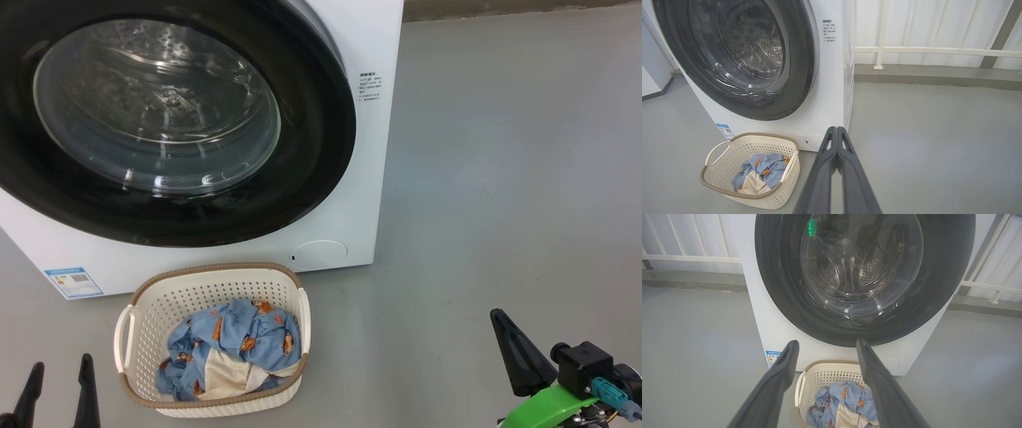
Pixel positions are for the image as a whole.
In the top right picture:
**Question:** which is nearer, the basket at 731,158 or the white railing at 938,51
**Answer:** basket

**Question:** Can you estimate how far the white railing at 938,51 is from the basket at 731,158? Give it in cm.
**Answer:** 137.8

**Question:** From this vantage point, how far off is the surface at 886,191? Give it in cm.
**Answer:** 48.5

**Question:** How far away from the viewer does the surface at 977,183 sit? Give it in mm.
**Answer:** 477

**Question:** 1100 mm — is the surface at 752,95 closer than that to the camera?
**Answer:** yes

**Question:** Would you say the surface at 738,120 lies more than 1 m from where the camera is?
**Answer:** no

